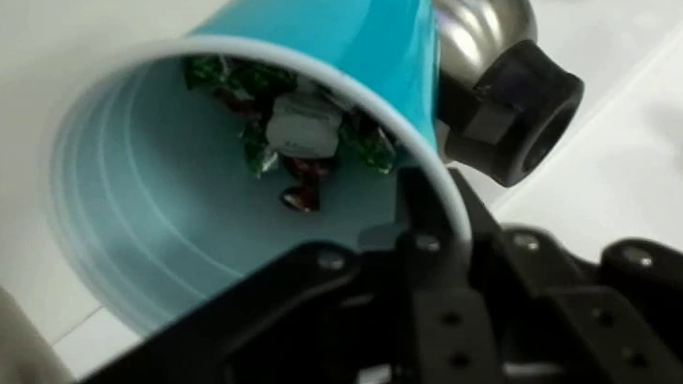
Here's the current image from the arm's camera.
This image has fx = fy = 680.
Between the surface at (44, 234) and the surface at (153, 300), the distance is 27.8 cm.
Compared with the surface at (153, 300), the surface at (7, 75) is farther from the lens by 14.8 cm.
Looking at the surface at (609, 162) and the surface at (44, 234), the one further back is the surface at (609, 162).
